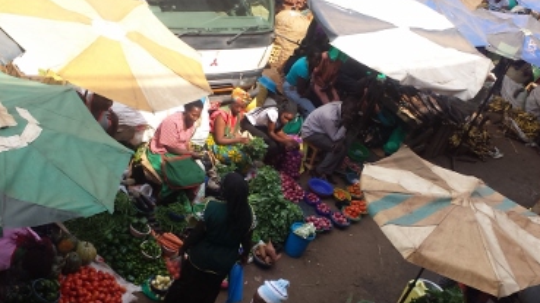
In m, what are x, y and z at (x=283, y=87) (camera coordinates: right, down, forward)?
(0.22, -1.06, 10.67)

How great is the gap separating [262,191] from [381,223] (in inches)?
101

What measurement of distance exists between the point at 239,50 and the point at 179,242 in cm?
308

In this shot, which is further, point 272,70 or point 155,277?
point 272,70

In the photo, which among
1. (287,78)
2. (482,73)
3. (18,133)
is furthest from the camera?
(287,78)

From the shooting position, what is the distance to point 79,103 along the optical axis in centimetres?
515

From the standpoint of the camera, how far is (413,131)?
10.8 meters

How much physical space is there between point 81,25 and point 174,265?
2.60m

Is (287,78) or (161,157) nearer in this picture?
(161,157)

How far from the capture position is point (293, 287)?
7.32 m

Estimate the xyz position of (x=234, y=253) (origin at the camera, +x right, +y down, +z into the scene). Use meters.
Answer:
(-0.32, 0.94, 5.80)

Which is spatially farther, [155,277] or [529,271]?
[155,277]

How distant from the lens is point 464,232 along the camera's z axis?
511 centimetres

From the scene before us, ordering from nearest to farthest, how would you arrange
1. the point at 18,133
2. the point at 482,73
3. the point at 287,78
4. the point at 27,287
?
the point at 18,133
the point at 27,287
the point at 482,73
the point at 287,78

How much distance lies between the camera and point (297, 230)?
24.9ft

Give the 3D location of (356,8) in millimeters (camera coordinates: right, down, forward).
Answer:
(1197, -1983, 8976)

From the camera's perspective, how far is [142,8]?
6.63 metres

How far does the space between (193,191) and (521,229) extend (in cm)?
370

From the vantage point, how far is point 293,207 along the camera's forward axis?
7763 mm

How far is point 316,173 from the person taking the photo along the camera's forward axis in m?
9.46

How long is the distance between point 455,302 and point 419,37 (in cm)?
415

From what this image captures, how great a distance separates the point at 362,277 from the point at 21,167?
4.99m

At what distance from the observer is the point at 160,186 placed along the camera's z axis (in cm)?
740
